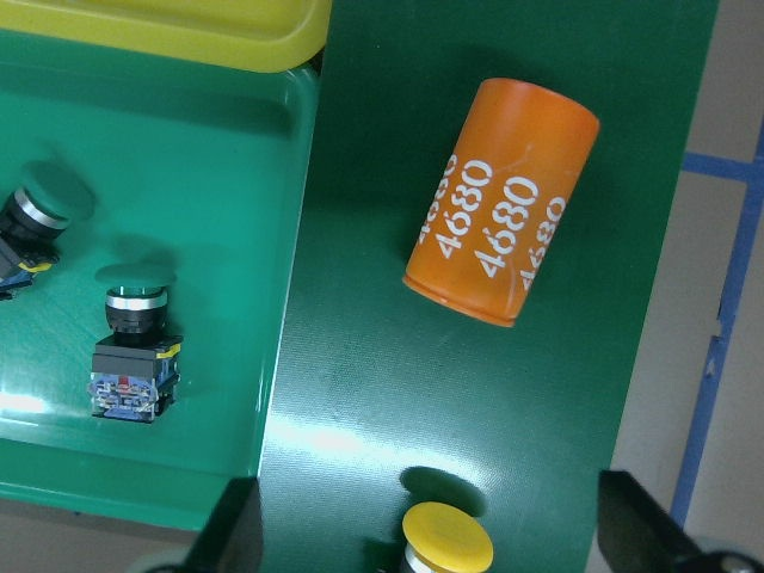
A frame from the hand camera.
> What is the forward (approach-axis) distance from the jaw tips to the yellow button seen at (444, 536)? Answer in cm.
The yellow button seen at (444, 536) is 6.1 centimetres ahead.
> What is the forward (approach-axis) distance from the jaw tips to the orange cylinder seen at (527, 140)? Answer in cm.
The orange cylinder seen at (527, 140) is 2.8 centimetres ahead.
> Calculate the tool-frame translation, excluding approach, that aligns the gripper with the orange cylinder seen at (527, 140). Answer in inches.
To line the gripper up with the orange cylinder seen at (527, 140) in its own frame, it should move 1.3 inches right and 4.0 inches up.
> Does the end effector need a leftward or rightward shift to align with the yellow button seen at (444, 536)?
From what I can see, right.
